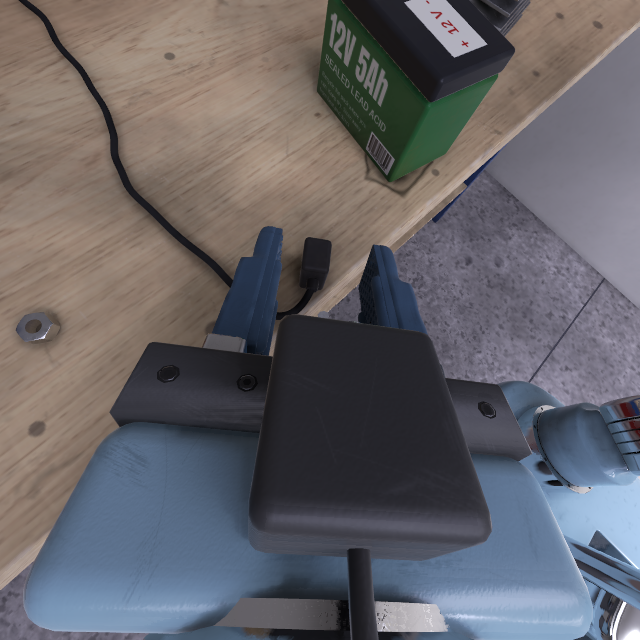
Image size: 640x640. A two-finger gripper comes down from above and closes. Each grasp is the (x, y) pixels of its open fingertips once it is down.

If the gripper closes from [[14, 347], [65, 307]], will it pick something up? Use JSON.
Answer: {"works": true}

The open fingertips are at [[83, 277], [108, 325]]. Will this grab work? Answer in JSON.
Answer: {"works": false, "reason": "misses"}

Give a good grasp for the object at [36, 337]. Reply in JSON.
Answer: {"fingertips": [[22, 360], [61, 298]]}

